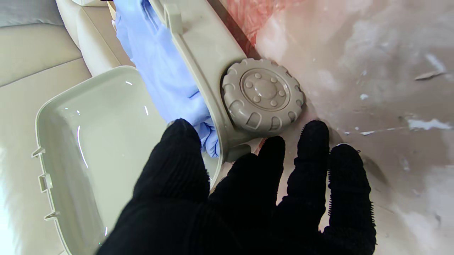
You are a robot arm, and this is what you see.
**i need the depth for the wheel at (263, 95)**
Looks like 125 mm.

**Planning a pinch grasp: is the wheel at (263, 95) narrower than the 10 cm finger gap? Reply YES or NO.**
YES.

